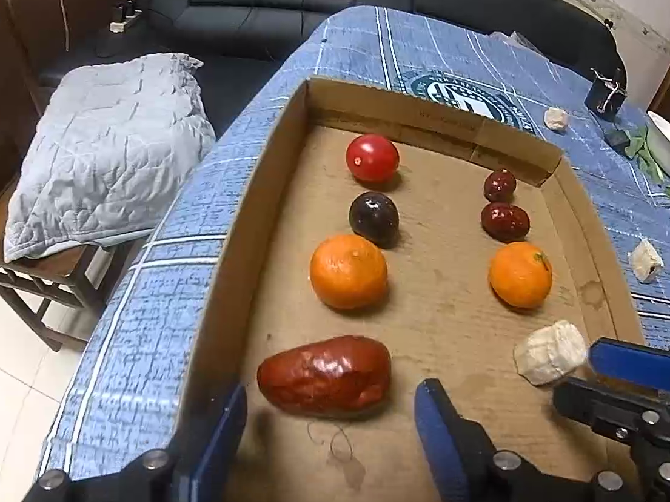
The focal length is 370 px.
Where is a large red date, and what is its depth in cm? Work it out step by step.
Location: (324, 376)
Edge pixels: (264, 396), (391, 365)
Apparent span = sqrt((391 - 264)^2 + (396 - 365)^2) = 131 px
Real span ≈ 4.6 cm
Distance = focal length * real span / apparent span = 370 * 4.6 / 131 = 13.0 cm
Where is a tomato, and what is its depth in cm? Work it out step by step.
Location: (372, 157)
Edge pixels: (345, 160), (399, 160)
Apparent span = 399 - 345 = 54 px
Real span ≈ 3.0 cm
Distance = focal length * real span / apparent span = 370 * 3.0 / 54 = 20.6 cm
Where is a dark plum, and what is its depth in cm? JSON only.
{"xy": [373, 219], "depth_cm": 17.4}
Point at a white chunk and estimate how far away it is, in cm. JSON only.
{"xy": [547, 352], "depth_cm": 14.1}
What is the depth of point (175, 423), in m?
0.096
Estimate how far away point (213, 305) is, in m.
0.122
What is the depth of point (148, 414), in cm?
12.7
